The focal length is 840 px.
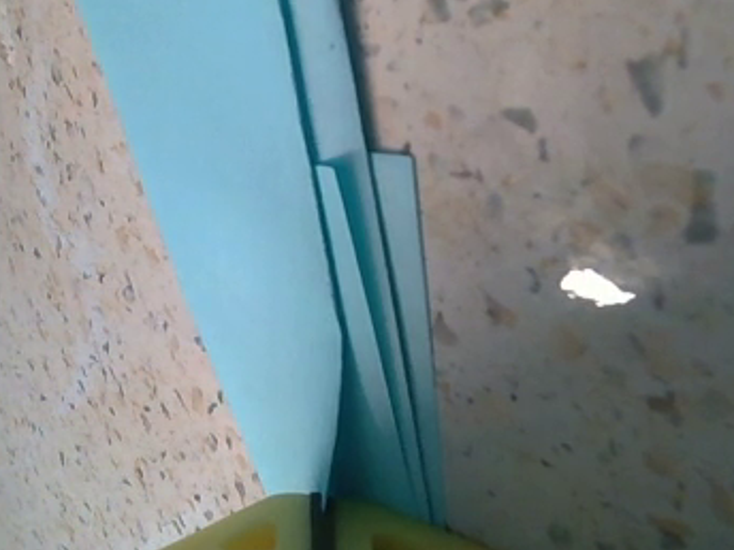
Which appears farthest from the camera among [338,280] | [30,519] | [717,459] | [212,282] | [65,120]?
[30,519]

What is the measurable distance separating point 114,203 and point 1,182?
5.4cm

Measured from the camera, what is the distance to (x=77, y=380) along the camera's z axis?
160 mm

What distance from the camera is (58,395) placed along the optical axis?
0.568ft

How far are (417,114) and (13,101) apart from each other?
0.100 metres

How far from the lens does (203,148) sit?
9.4 cm

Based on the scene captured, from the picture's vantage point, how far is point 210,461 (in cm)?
12.3

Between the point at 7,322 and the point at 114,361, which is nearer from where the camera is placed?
the point at 114,361

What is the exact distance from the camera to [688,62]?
0.051 meters

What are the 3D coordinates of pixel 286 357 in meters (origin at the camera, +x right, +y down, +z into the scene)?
(-0.009, 0.009, 0.094)

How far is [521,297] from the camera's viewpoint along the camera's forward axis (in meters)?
0.067

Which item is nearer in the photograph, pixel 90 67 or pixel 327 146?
pixel 327 146

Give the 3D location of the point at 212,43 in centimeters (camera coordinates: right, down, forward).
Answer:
(-1.6, -2.4, 8.6)

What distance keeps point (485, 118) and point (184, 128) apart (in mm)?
45

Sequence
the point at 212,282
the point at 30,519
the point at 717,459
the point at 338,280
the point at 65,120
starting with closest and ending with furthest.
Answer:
the point at 717,459 → the point at 338,280 → the point at 212,282 → the point at 65,120 → the point at 30,519

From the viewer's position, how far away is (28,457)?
209 mm

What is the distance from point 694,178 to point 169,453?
0.336ft

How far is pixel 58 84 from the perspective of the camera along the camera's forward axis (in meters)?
0.125

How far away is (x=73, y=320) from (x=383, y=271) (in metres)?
0.093

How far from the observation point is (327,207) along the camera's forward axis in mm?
80

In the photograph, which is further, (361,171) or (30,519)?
(30,519)

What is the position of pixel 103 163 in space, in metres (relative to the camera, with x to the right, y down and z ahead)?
(-0.039, -0.017, 0.121)
